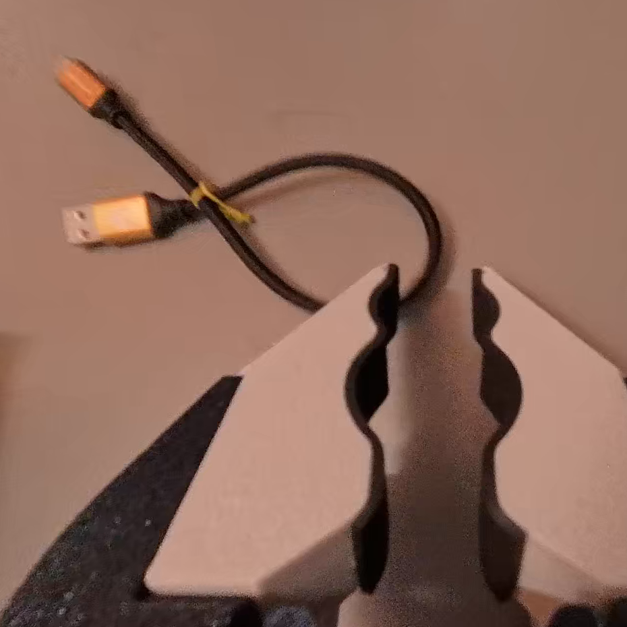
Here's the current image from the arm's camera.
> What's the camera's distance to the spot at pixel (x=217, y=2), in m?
Depth: 0.220 meters.
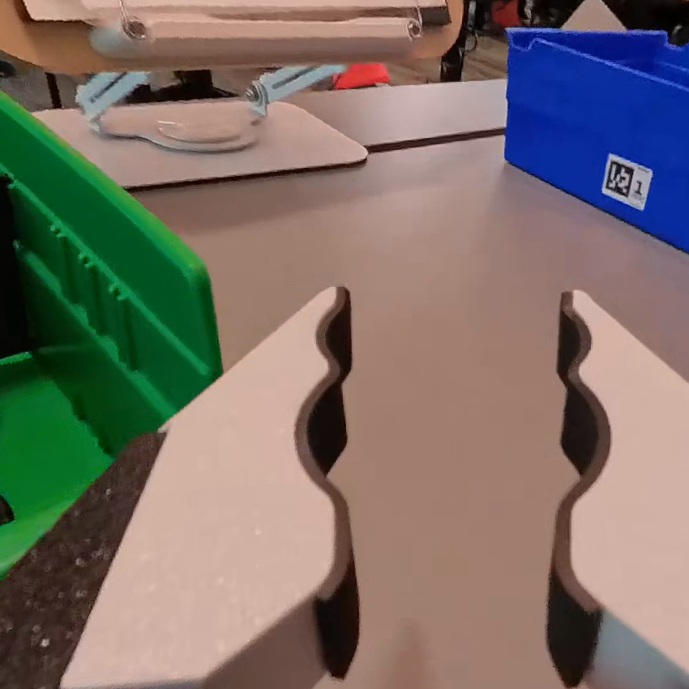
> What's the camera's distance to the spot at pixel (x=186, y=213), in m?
Depth: 0.435 meters.
